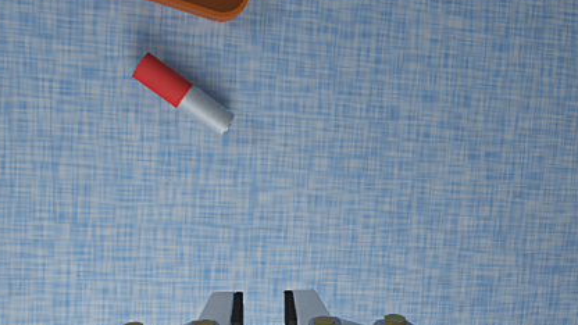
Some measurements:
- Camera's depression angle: 77°
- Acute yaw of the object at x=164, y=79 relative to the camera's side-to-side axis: 35°
